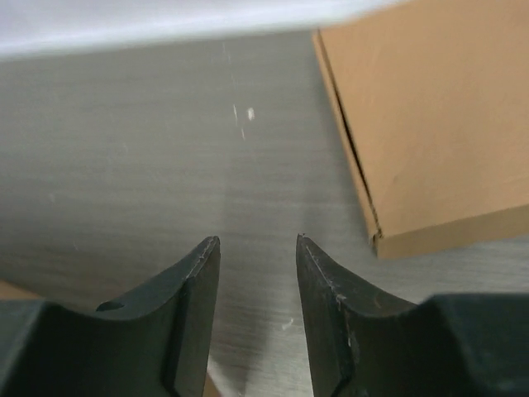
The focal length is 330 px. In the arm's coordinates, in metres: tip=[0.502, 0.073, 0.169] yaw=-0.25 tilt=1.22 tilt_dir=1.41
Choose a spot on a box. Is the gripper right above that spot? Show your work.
Box: at (426, 76)
Where the gripper would land: (300, 275)
Error right in the picture: about 0.109 m
Error up in the picture: about 0.132 m
Picture right, in the arm's axes = (cos(yaw), sin(yaw)) = (cos(-0.25), sin(-0.25)) = (0.969, -0.247)
Picture up, in the arm's axes = (-sin(yaw), cos(yaw)) = (0.247, 0.969)
Move = error right * picture right + error up * picture up = 0.109 * (0.969, -0.247) + 0.132 * (0.247, 0.969) = (0.138, 0.101) m
Goal = tip + move = (0.502, 0.073) + (0.138, 0.101) = (0.640, 0.174) m
Distance to move = sqrt(0.138^2 + 0.101^2) = 0.171 m
Lined up (within 0.02 m)? 0.171 >= 0.02, so no
